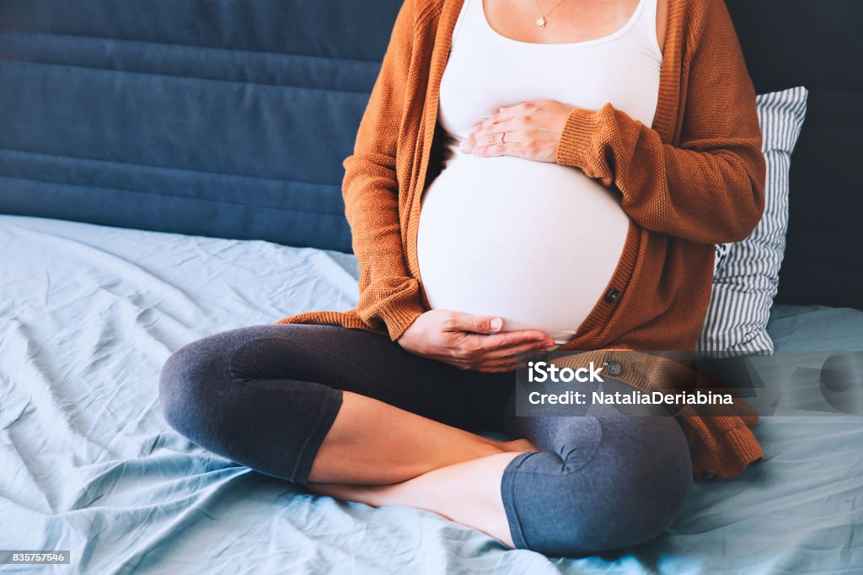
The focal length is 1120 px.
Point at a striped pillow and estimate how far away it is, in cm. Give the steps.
Location: (761, 247)
Endpoints: (730, 353), (792, 88)
Size in pixels = sqrt((792 - 730)^2 + (353 - 88)^2) = 272 px
Actual size: about 40.0 cm
Depth = focal length * actual size / size in pixels = 1120 * 40.0 / 272 = 164.7 cm
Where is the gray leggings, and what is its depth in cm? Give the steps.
Location: (539, 488)
Endpoints: (168, 362), (686, 492)
Size in pixels = sqrt((686 - 168)^2 + (492 - 362)^2) = 534 px
Actual size: about 62.0 cm
Depth = focal length * actual size / size in pixels = 1120 * 62.0 / 534 = 130.0 cm
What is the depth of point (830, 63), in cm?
170.0
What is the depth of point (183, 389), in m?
1.308
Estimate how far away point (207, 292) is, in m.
1.824
